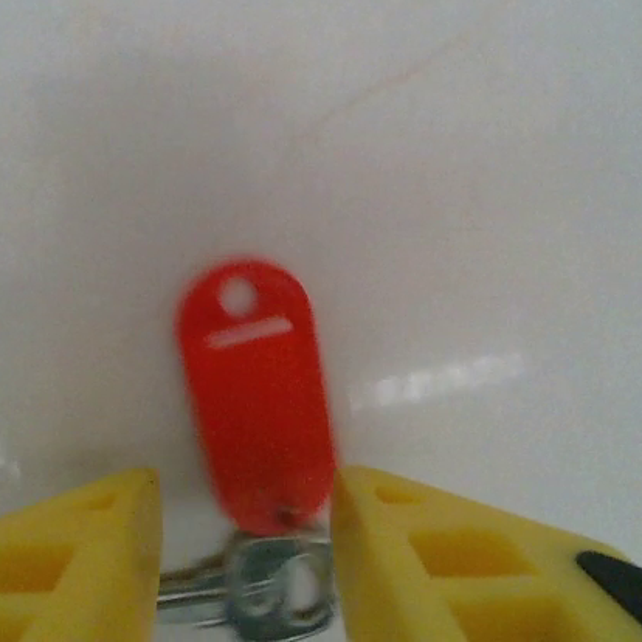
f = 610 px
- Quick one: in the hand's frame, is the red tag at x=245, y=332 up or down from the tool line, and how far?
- Up 22 millimeters
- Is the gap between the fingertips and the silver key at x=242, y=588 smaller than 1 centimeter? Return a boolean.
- False
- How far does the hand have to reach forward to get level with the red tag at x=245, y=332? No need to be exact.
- 1 centimeter
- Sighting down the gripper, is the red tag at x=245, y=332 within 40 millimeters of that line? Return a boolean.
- True
